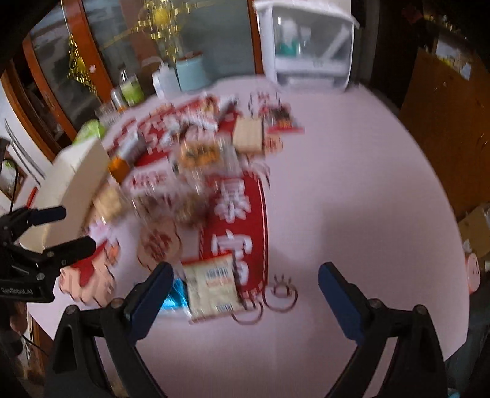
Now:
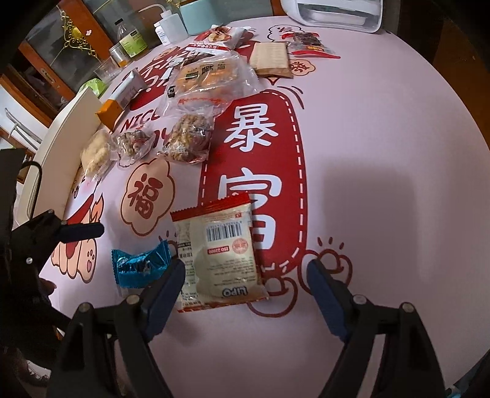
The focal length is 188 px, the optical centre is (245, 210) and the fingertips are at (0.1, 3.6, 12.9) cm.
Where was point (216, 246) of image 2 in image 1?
[212, 282]
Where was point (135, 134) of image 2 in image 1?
[148, 199]
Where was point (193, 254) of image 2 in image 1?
[198, 287]
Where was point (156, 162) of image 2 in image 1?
[164, 221]
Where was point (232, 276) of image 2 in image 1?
[222, 299]
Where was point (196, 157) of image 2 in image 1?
[196, 223]
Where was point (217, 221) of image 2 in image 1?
[213, 268]
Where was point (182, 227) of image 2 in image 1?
[190, 272]
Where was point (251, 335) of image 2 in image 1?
[236, 336]
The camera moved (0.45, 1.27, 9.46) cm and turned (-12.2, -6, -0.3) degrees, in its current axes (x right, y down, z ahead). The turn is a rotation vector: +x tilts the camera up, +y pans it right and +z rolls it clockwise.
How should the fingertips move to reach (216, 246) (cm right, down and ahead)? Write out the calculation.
In image 1: (212, 282)
Lens distortion: too large to triangulate
Depth by eye ≈ 13.5 cm
Right of the camera = (x - centre x) × depth / focal length = (216 - 245) × 13.5 / 188 = -2.1 cm
Down from the camera = (y - centre y) × depth / focal length = (246 - 210) × 13.5 / 188 = 2.6 cm
From the fingertips = (right, down, depth) - fingertips = (-2.1, 2.6, 13.5) - (0.1, 3.6, 12.9) = (-2.2, -1.0, 0.6) cm
Would closing now pinch that exact spot? maybe
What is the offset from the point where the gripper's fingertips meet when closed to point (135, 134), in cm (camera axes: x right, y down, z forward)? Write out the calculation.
In image 1: (148, 199)
Lens distortion: too large to triangulate
Depth by eye ≈ 18.7 cm
Right of the camera ≈ -13.4 cm
Down from the camera ≈ -9.3 cm
From the fingertips = (right, down, depth) - fingertips = (-13.4, -9.3, 18.7) - (0.1, 3.6, 12.9) = (-13.5, -12.9, 5.8) cm
Would closing now pinch that exact spot? no
